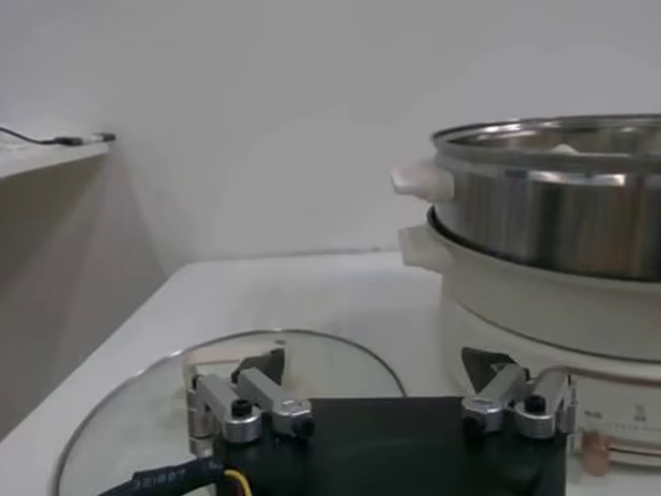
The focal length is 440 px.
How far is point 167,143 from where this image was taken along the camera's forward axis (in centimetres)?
71.0

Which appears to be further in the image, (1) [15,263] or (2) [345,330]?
(1) [15,263]

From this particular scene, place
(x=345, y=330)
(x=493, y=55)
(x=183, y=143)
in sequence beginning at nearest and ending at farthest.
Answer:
(x=345, y=330)
(x=493, y=55)
(x=183, y=143)

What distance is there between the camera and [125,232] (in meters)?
0.760

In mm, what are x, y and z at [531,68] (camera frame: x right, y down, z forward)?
(293, -262, 630)

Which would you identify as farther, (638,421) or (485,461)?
(638,421)

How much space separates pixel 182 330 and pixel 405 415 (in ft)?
1.422

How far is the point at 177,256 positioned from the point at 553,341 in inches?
24.97

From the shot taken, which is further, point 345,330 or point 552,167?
point 345,330

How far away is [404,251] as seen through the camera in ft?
1.257

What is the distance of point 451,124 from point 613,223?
46.3cm

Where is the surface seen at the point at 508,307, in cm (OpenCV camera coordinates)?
(12.6, 4.3, 30.8)

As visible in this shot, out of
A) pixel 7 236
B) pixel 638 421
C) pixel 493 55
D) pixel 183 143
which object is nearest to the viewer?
pixel 638 421

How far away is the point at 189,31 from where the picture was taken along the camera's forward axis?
65.5 cm

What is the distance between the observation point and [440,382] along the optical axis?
16.12 inches

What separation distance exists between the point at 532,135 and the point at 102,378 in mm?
516

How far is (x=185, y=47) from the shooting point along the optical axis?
2.173ft

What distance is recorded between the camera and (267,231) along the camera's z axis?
2.450 feet

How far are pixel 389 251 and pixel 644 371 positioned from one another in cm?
48.9

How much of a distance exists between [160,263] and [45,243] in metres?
0.197

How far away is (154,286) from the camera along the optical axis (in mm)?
788

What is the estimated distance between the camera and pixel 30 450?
0.371 meters

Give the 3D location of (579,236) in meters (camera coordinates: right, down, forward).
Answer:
(0.147, -0.007, 0.253)
